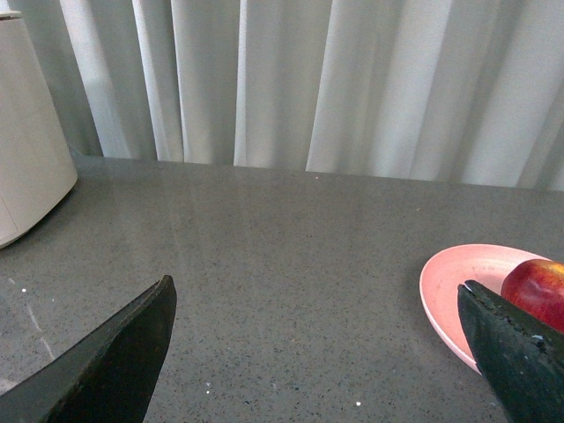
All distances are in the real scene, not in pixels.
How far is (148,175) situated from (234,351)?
0.491 metres

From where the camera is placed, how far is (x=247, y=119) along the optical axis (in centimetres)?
68.3

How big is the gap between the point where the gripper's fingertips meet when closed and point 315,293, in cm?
34.1

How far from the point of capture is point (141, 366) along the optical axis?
82mm

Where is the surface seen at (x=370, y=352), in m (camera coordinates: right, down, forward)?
(0.092, 0.139, 0.360)

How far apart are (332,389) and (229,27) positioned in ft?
1.949

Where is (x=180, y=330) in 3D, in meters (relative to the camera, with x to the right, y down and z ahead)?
(-0.111, 0.125, 0.384)

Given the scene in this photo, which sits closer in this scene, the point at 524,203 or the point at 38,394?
the point at 38,394

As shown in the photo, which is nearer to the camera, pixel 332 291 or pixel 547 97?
pixel 332 291

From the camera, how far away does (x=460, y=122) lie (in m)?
0.652

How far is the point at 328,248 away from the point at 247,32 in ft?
1.248

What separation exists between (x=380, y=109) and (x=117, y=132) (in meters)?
0.547

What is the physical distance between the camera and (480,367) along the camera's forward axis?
9.1cm

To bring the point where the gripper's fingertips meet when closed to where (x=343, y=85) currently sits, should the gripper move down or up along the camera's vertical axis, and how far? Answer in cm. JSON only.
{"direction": "up", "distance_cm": 25.6}

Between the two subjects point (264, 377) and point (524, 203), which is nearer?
point (264, 377)

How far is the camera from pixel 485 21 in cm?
55.9

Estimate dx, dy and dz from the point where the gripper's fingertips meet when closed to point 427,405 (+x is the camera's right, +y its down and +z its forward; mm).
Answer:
(122, 148, 210)

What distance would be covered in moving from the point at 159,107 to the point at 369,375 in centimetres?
60.7

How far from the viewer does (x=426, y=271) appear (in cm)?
43.3

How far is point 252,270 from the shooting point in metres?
0.472

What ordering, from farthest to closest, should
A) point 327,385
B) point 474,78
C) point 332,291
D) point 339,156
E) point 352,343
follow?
point 339,156 > point 474,78 > point 332,291 > point 352,343 > point 327,385

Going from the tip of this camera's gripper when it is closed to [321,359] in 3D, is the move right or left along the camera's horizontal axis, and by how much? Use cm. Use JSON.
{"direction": "right", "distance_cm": 3.1}

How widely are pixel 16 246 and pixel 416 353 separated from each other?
566mm

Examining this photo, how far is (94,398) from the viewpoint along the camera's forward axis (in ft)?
0.214

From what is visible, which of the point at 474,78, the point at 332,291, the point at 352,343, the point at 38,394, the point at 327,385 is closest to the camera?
the point at 38,394

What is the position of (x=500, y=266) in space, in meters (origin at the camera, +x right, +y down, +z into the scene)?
(0.293, 0.067, 0.468)

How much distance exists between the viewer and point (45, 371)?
0.065m
